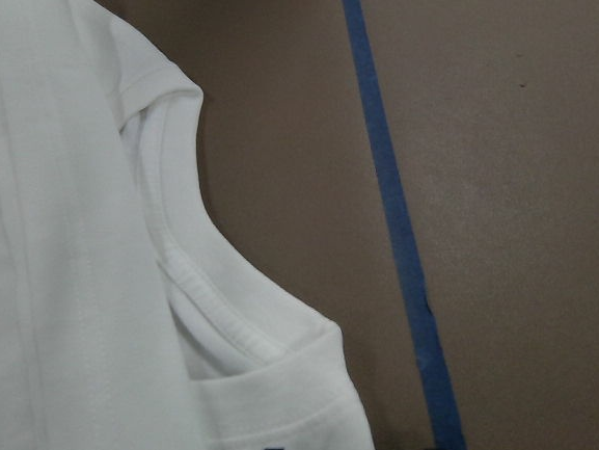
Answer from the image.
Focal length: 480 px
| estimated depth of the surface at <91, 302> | 7 inches |
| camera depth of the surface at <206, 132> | 9 inches |
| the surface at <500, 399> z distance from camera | 6 inches |
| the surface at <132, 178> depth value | 9 inches |
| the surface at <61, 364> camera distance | 7 inches |
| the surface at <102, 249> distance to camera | 8 inches |
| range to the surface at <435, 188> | 8 inches |
